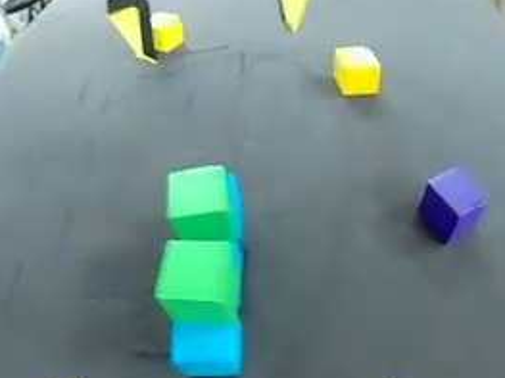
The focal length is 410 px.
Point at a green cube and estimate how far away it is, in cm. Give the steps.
Position in the image: (198, 277)
Endpoints: (196, 323), (200, 243)
Size in the image = √((200 − 196)² + (323 − 243)²) = 80 px
Real size ≈ 3.7 cm
Depth = focal length × real size ÷ size in the image = 410 × 3.7 ÷ 80 = 19.0 cm
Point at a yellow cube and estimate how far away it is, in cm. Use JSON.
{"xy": [356, 66], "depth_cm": 28.9}
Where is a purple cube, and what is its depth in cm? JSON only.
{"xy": [454, 200], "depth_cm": 21.1}
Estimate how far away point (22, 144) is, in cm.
34.7
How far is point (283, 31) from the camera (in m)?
0.384
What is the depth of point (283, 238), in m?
0.251
